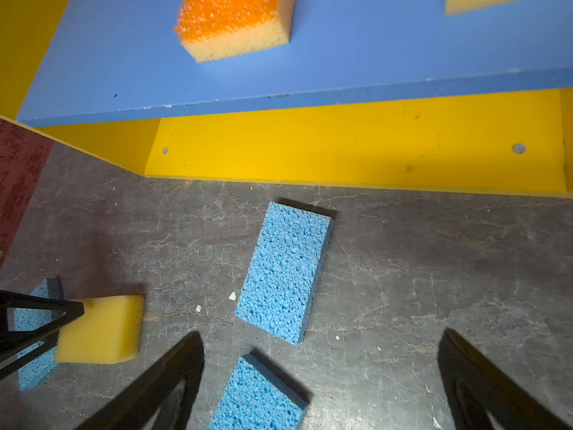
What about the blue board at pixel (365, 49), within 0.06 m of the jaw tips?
No
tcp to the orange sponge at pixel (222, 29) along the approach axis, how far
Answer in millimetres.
109 mm
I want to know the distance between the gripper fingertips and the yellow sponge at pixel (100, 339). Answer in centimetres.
33.4 cm
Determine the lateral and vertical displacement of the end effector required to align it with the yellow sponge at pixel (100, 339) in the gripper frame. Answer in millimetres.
255 mm to the left; 171 mm down
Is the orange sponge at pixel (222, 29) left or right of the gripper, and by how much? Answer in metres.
0.053 m to the left
